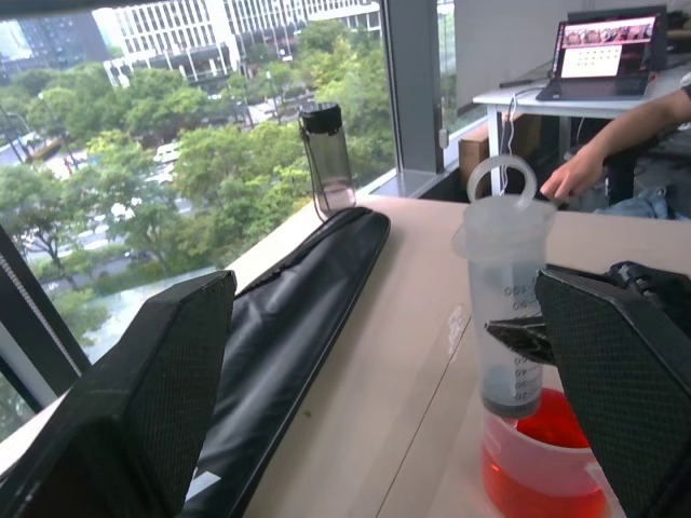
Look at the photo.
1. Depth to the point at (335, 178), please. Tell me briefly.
Close to 69 cm.
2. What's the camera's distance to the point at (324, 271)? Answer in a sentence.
It's about 51 cm away.
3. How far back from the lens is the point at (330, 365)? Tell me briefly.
42 cm.
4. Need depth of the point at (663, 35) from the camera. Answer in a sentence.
It's roughly 108 cm from the lens.
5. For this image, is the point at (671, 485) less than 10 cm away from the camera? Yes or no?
Yes.
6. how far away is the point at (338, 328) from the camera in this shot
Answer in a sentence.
It's 45 cm away.
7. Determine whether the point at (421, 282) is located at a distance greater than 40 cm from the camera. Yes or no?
Yes.
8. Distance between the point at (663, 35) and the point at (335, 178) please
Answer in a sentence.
They're about 101 cm apart.
